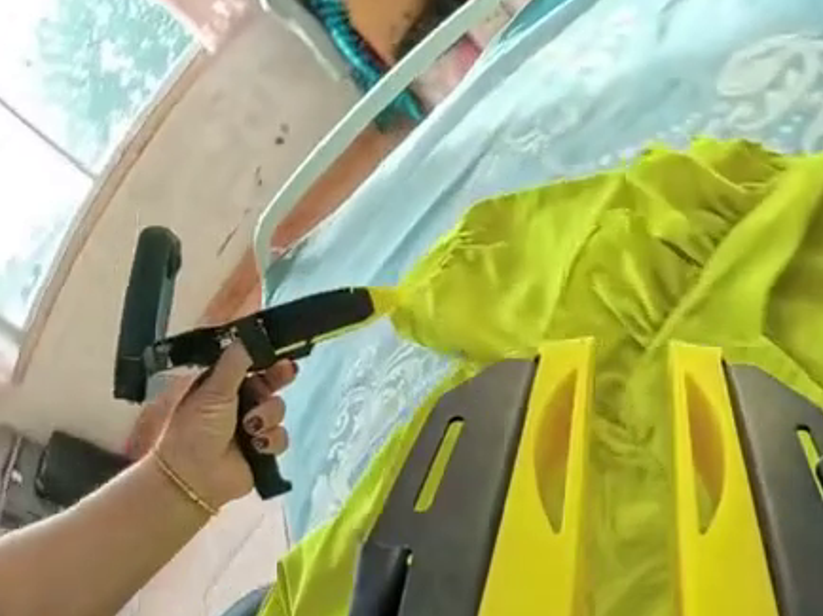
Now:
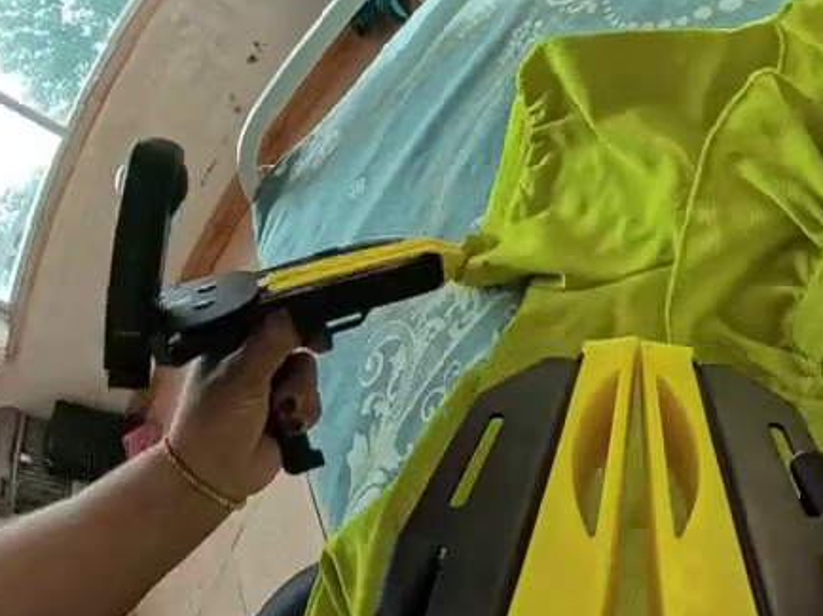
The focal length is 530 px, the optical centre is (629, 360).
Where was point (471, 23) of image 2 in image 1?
[449, 152]
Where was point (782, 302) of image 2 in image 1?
[612, 385]
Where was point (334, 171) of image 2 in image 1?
[333, 260]
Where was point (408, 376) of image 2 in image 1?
[365, 429]
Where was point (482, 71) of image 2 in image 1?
[452, 194]
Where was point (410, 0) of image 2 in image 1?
[424, 107]
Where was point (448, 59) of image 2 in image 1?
[428, 181]
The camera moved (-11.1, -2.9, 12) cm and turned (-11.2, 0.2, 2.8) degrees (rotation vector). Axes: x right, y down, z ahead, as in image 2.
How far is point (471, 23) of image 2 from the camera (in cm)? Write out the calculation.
In image 1: (449, 152)
Lens distortion: too large to triangulate
Estimated depth ≈ 63.1 cm
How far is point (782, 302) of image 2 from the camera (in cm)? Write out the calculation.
In image 1: (612, 385)
Lens distortion: small
With the camera's turn undone = (612, 385) rotated by (11.2, -0.2, -2.8) degrees = (609, 282)
Disparity in x = 609 - 782 = -173 px
Pixels from centre = 609 - 629 = -20 px
Depth = (focal length · move right - pixels from centre · move ahead) / disparity = (530 · (-11.1) - (-20) · 12) / (-173) = (-5883 - (-240)) / (-173) = -5643 / (-173) = 32.6 cm
